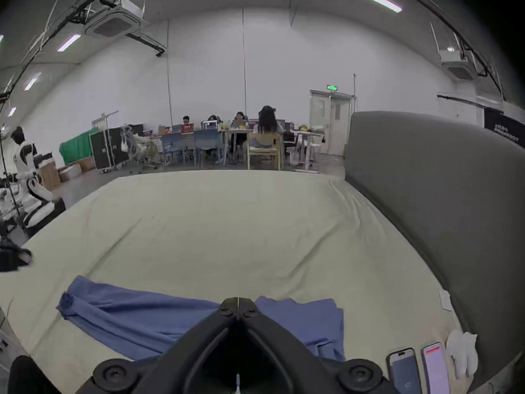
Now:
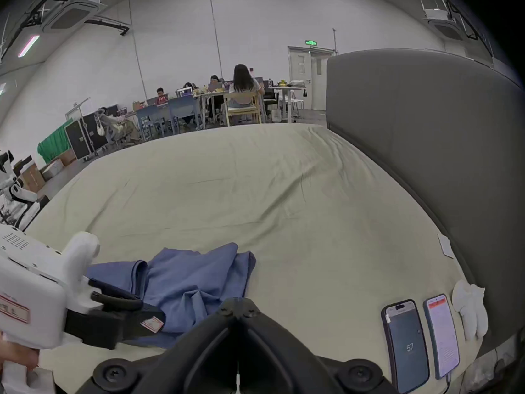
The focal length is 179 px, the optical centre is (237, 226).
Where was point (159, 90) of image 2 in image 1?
[185, 118]
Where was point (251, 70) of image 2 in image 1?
[274, 110]
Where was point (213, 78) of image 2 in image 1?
[239, 114]
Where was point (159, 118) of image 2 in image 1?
[182, 146]
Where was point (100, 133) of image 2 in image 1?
[123, 149]
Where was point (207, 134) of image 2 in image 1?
[232, 175]
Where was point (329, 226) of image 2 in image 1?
[347, 286]
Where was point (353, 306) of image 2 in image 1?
[363, 356]
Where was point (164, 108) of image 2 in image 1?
[189, 137]
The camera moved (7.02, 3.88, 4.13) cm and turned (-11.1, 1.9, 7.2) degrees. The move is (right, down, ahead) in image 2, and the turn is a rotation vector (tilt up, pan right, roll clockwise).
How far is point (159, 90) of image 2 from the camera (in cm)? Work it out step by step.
Same point in image 1: (185, 118)
Lens distortion: too large to triangulate
Depth by eye ≈ 391.3 cm
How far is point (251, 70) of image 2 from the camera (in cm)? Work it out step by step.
Same point in image 1: (274, 110)
Lens distortion: too large to triangulate
Depth by eye ≈ 409.8 cm
